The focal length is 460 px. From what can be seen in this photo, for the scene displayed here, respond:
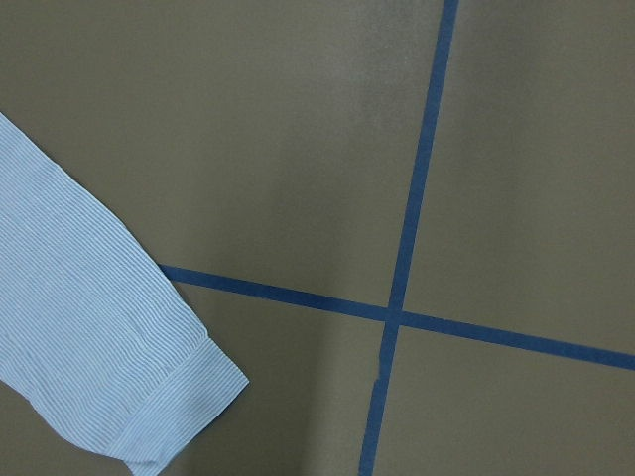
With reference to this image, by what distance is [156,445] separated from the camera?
1.058 feet

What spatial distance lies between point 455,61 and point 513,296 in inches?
6.61

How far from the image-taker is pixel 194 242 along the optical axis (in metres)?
0.333

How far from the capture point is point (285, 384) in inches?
12.71

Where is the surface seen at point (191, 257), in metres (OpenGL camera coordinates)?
(-0.092, -0.015, -0.333)

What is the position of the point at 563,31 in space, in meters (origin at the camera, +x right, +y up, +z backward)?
(0.170, 0.143, -0.319)

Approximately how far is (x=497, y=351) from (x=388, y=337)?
0.074 metres

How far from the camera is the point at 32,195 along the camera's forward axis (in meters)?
0.342

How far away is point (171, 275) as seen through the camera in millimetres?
334

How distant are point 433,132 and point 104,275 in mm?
257

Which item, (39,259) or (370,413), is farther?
(39,259)

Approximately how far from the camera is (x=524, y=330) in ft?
1.021

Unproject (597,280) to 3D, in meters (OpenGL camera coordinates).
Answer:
(0.188, -0.029, -0.309)

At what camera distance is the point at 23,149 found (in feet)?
1.128

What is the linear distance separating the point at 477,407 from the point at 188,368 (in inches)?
7.95

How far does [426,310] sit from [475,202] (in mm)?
82

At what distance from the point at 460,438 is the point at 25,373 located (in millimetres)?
315

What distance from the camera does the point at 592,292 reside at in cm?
30.9

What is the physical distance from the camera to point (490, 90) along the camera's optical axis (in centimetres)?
32.0
